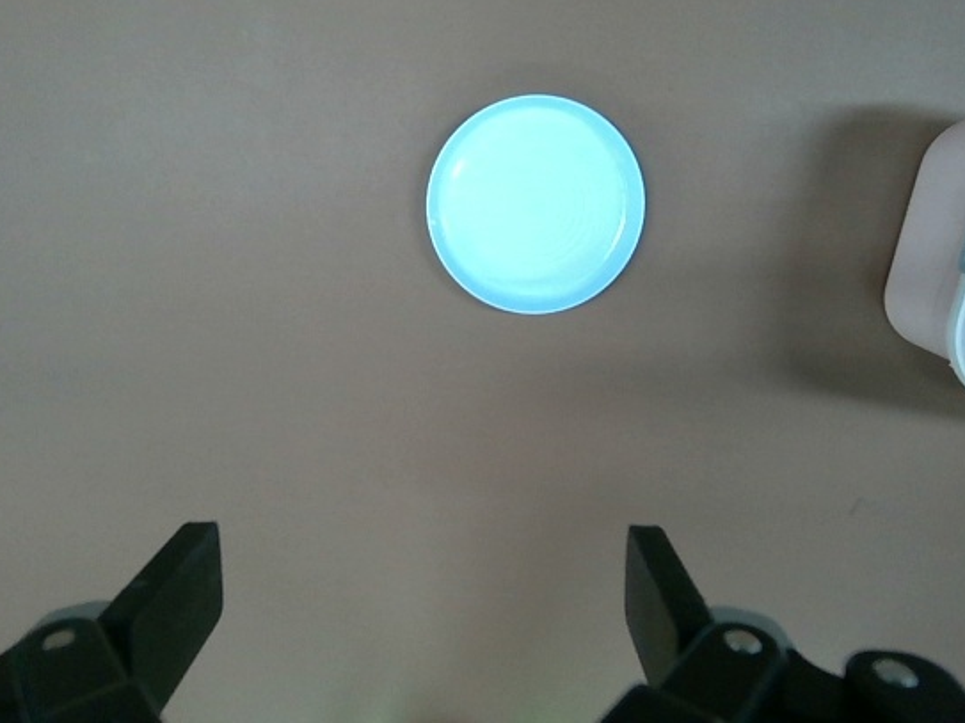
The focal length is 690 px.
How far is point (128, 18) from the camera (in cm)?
59.4
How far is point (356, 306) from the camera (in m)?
0.628
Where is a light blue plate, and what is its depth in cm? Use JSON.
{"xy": [537, 194], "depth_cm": 59.9}
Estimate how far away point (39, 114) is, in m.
0.610
